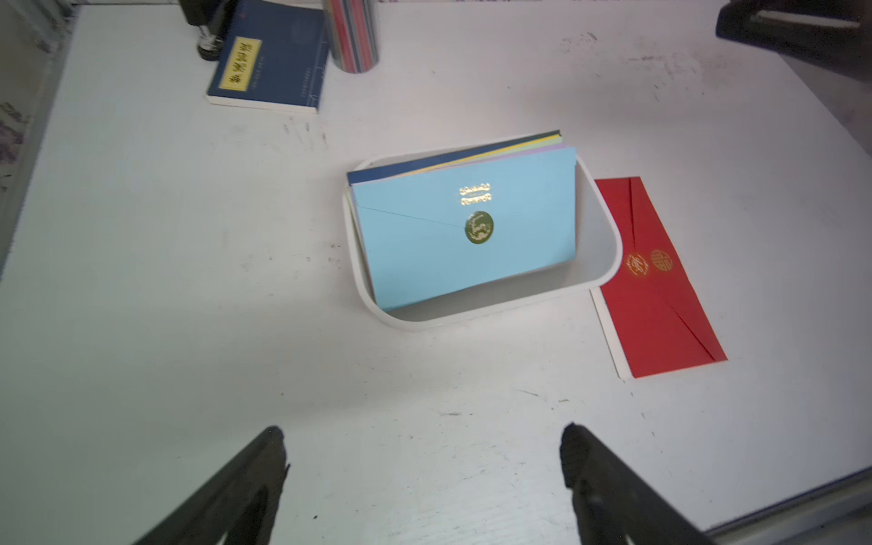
Filling the blank in 'the red envelope at (667, 337) is to the ___ of the light blue envelope at (458, 228)', which word makes it true, right or left?
a) left
b) right
b)
If you packed items into a bag while scanning the picture left to right, would the light blue envelope at (458, 228) go in after the red envelope at (667, 337)?
a) yes
b) no
b)
If the photo is rotated 90 degrees clockwise, which ends up farther right: the light blue envelope at (458, 228) or the red envelope at (667, 337)?
a) the red envelope
b) the light blue envelope
b)
